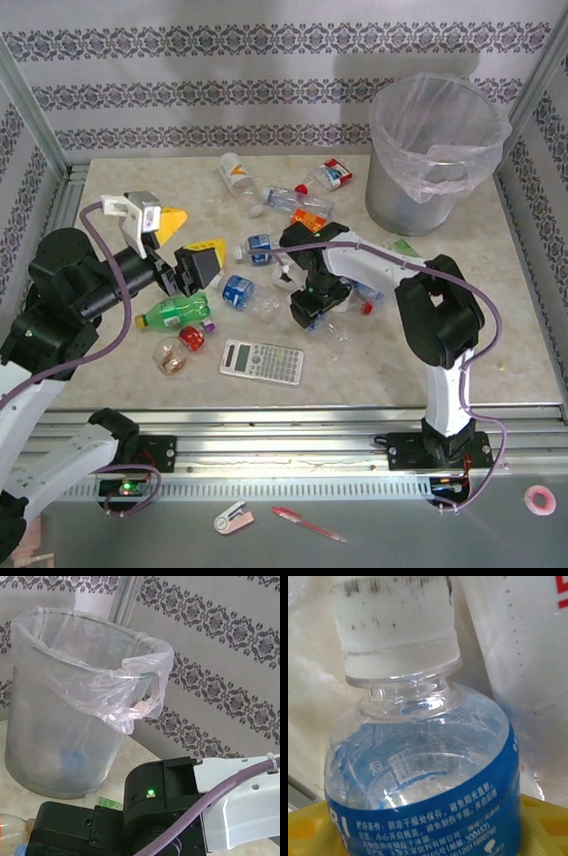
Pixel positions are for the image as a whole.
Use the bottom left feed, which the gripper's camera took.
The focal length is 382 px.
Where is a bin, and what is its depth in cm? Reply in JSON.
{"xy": [65, 730], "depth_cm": 62.4}
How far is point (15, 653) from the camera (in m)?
0.596
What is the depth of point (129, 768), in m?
0.859
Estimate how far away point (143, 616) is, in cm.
92.4
